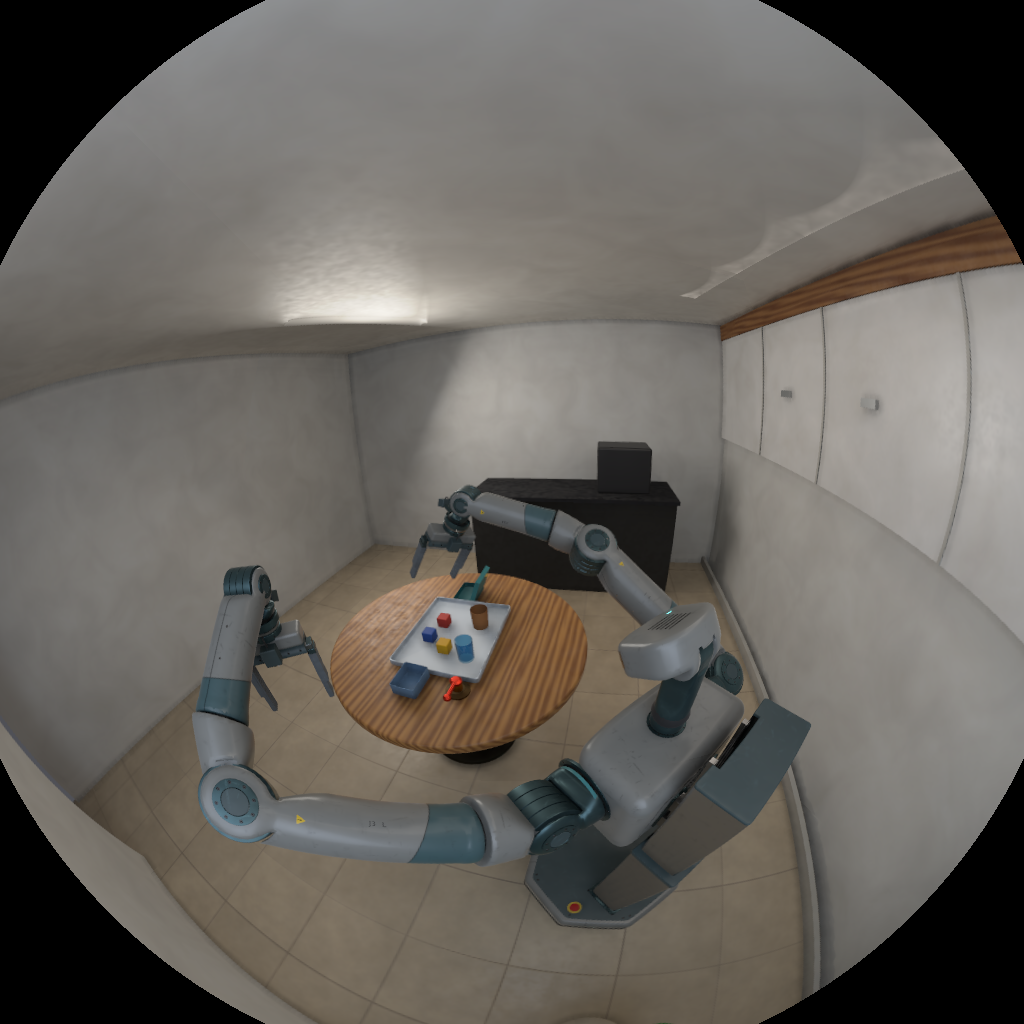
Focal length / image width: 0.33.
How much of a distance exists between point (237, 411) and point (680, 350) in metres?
3.811

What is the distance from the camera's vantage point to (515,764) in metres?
1.406

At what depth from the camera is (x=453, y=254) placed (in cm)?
119.7

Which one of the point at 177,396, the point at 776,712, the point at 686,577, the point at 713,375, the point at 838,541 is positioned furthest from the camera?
the point at 686,577

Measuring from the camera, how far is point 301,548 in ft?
9.536

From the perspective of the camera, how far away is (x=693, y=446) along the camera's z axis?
282.1cm

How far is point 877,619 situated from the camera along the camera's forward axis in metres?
0.737

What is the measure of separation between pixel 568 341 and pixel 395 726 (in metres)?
3.041

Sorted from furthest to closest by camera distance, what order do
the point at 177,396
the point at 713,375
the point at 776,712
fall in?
the point at 713,375, the point at 177,396, the point at 776,712

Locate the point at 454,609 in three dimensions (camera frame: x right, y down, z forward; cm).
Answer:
(-27.3, 46.3, 156.7)

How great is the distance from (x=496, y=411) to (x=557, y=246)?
205.4 cm

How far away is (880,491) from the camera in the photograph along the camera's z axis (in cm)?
76.5

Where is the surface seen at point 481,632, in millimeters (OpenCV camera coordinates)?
(-130, 515, 1399)

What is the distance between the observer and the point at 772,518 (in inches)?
71.11

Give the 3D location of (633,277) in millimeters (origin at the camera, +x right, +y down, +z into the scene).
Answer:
(673, -1299, 1506)

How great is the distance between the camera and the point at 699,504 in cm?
298.2

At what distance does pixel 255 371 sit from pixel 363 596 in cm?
228.9

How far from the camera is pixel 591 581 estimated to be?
2867 mm

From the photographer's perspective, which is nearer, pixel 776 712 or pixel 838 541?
pixel 776 712

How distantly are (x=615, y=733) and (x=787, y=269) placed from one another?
6.288ft

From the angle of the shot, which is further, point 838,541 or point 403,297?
point 403,297

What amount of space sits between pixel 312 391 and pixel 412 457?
51.40 inches

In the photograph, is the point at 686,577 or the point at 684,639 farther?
the point at 686,577
